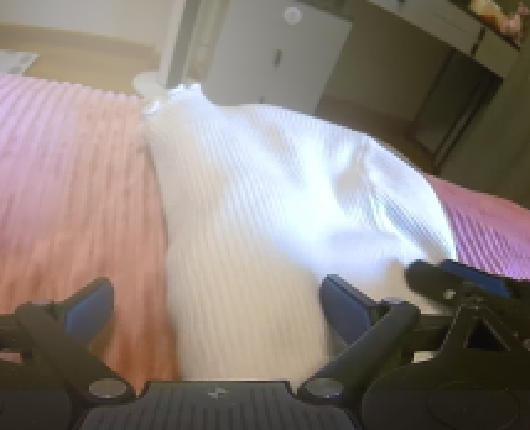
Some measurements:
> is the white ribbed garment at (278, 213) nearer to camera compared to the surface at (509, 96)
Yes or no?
yes
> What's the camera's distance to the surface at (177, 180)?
0.19 m
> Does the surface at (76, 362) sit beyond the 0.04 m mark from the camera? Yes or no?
yes
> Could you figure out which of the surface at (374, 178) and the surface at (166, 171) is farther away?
the surface at (374, 178)
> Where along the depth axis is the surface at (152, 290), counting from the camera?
0.17 m
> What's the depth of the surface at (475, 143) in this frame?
1.38 m
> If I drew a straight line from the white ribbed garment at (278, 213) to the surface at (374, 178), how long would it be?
0.10 m
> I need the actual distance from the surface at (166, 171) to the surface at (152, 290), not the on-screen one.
0.07 m
